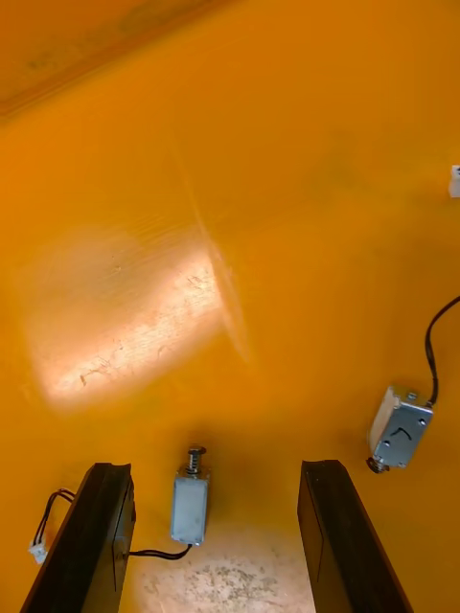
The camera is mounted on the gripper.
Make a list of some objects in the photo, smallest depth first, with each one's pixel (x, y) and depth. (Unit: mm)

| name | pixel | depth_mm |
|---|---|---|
| silver metal solenoid | [402, 417] | 103 |
| silver metal solenoid | [191, 489] | 119 |

